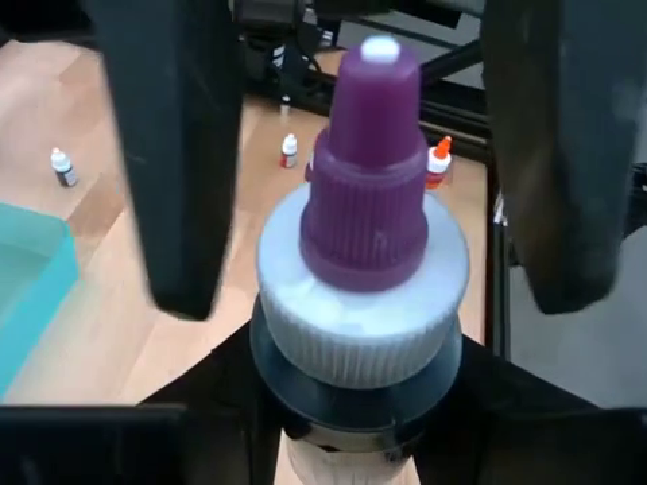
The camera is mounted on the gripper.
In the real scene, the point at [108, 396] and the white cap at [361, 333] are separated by 0.393 m, point to point.
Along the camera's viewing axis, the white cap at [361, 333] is 0.055 m out.
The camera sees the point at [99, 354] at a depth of 0.391 m.
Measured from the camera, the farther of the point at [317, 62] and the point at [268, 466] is the point at [317, 62].
